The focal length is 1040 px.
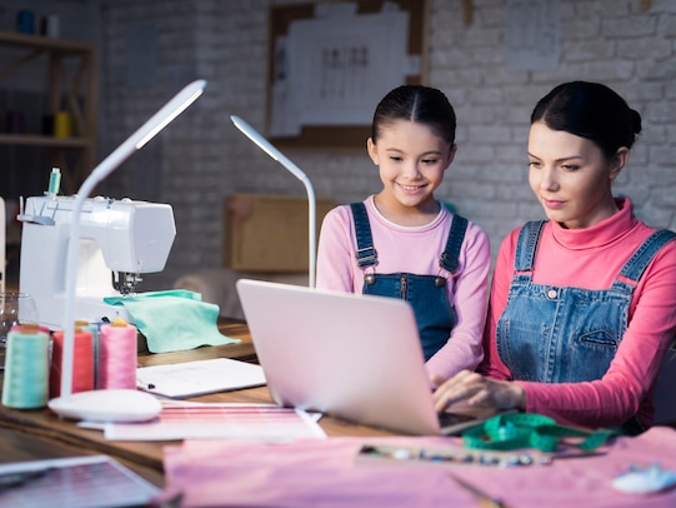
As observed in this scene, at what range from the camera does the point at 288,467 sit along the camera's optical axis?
51.7 inches

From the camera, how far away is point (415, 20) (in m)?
5.00

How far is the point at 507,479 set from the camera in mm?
1283

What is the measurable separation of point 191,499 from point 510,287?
109 cm

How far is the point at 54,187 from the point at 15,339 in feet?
2.70

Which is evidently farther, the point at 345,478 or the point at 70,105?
the point at 70,105

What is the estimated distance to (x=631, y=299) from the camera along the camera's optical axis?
1955 mm

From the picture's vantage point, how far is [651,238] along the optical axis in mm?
1988

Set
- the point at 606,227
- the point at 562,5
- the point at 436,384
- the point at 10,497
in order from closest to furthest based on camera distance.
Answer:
the point at 10,497 → the point at 436,384 → the point at 606,227 → the point at 562,5

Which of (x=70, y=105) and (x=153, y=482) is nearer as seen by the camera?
(x=153, y=482)

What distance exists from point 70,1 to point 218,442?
524 centimetres

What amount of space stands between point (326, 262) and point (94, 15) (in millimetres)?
4624

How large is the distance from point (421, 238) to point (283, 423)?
25.9 inches

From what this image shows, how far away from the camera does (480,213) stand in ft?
15.8

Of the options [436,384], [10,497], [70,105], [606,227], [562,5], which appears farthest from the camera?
[70,105]

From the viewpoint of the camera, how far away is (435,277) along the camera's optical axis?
2084mm

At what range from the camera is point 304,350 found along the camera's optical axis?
5.17 ft

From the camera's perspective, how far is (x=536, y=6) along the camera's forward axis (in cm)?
461

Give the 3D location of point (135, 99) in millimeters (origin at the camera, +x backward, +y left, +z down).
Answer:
(-6104, 1187, -905)

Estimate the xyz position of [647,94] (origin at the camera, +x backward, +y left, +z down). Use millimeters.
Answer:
(-4299, -1269, -652)

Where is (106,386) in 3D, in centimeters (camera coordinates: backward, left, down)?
(-171, 38, 22)

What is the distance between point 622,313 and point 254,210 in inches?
134
